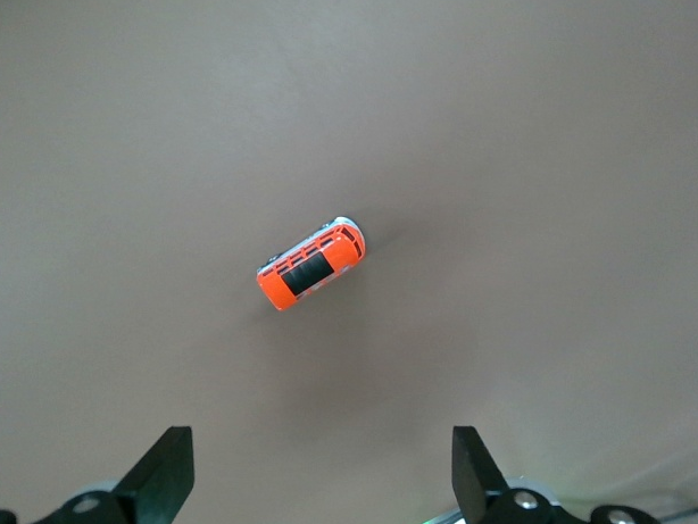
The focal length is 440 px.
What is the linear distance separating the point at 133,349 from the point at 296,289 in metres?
0.226

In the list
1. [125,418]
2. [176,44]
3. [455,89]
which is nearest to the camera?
[176,44]

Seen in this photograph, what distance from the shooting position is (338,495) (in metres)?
0.616

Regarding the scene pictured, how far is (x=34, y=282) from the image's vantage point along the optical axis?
0.497 metres

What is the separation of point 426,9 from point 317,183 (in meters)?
0.209

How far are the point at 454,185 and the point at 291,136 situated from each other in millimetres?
189

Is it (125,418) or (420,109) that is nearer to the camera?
(420,109)

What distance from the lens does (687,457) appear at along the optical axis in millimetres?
645

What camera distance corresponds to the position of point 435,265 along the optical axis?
0.528 m

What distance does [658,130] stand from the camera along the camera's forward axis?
1.641ft

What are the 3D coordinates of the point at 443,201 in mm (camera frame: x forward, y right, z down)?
(506, 109, -69)

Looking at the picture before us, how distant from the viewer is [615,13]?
1.514ft

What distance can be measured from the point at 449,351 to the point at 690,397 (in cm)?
36.7

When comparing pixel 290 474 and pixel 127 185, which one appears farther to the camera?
pixel 290 474

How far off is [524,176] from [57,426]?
2.129ft

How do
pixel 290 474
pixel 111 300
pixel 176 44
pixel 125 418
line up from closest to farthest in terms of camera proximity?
pixel 176 44
pixel 111 300
pixel 125 418
pixel 290 474

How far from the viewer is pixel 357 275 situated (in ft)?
1.721

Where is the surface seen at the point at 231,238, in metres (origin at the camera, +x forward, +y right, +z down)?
(0.500, -0.133, -0.027)

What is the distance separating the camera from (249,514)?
613 millimetres

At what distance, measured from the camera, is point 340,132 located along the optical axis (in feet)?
1.561

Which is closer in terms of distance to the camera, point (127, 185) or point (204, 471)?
point (127, 185)

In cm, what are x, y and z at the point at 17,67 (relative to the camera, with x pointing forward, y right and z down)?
(43.4, -32.6, -19.1)

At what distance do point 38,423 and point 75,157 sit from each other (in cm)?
34.0
